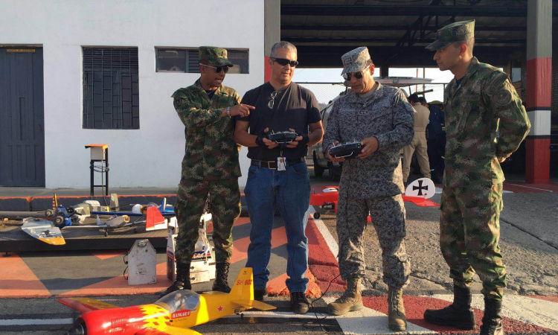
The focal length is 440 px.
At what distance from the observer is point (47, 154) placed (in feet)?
33.7

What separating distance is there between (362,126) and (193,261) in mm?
2173

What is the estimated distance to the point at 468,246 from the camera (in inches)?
127

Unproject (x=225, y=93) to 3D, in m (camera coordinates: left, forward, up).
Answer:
(0.52, 4.23, 0.71)

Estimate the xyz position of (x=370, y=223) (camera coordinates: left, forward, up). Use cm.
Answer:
(-148, 709, -90)

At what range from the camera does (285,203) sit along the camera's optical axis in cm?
375

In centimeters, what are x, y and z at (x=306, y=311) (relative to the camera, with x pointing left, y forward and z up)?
(-23, 369, -120)

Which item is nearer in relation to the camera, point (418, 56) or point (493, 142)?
point (493, 142)

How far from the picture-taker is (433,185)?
667 cm

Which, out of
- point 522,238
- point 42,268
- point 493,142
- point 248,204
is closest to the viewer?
point 493,142

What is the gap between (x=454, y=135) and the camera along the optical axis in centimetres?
340

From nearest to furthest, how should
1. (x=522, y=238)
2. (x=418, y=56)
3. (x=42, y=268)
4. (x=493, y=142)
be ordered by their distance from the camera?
1. (x=493, y=142)
2. (x=42, y=268)
3. (x=522, y=238)
4. (x=418, y=56)

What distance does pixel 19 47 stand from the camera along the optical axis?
10.4 m

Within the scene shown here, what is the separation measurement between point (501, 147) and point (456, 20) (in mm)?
16252

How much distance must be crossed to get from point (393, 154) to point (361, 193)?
1.33ft

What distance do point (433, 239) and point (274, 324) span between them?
11.0 ft

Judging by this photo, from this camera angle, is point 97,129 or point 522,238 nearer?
point 522,238

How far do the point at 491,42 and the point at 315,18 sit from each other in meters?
8.15

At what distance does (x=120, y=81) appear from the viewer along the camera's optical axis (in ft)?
34.9

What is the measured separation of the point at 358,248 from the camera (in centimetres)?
374

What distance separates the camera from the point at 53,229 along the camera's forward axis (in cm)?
546

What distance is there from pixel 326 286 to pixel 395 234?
4.15 ft

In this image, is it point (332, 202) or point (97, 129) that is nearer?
point (332, 202)
